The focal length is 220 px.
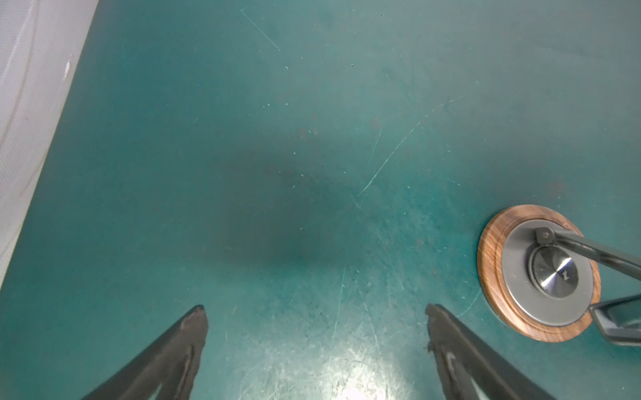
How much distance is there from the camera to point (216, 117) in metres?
0.176

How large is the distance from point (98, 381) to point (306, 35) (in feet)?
0.904

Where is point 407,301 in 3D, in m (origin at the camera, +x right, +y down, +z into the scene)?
(0.064, 0.072, 0.162)

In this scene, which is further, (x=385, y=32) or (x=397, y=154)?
(x=385, y=32)

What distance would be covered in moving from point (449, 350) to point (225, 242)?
5.49 inches

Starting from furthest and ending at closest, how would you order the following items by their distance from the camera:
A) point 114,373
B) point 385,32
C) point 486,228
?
point 385,32
point 486,228
point 114,373

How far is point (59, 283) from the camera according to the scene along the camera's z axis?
0.481 ft

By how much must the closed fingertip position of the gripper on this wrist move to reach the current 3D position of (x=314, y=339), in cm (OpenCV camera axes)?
(-0.1, 4.1, 5.8)

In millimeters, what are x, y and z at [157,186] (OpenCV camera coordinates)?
(-116, -6, 163)

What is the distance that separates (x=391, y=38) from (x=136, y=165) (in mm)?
231

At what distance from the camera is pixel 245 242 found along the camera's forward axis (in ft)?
0.527

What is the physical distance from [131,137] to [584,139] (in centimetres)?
37.8

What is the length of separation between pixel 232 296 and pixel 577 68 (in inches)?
14.08

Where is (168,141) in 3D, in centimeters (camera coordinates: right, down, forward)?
(-11.3, -3.8, 16.9)

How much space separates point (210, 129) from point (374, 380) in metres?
0.205

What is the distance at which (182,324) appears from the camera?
8.0 cm

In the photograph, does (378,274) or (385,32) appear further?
(385,32)

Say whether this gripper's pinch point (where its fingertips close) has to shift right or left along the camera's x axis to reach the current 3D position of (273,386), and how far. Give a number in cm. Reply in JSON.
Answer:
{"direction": "left", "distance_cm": 2.8}

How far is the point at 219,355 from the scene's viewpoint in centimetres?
14.6

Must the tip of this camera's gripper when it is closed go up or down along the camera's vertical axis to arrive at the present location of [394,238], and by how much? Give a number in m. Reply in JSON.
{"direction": "up", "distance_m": 0.021}

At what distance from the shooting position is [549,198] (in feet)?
0.612

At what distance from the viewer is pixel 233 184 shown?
0.549 ft

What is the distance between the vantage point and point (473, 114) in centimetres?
19.4

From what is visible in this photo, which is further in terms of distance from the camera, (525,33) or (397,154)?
(525,33)

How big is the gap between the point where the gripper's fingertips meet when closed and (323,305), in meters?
0.066

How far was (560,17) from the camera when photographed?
0.731ft

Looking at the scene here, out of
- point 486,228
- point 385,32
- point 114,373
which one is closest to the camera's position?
point 114,373
